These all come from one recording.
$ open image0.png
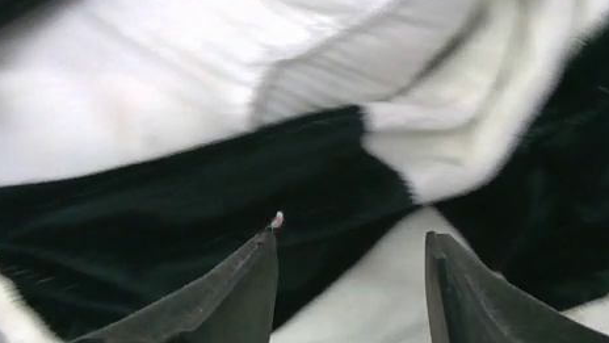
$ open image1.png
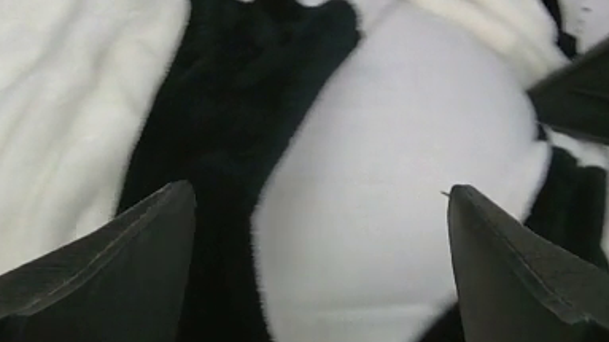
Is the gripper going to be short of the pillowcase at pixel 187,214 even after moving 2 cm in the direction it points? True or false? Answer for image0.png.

true

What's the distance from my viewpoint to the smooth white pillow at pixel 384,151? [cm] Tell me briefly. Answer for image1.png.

Looks like 24.3 cm.

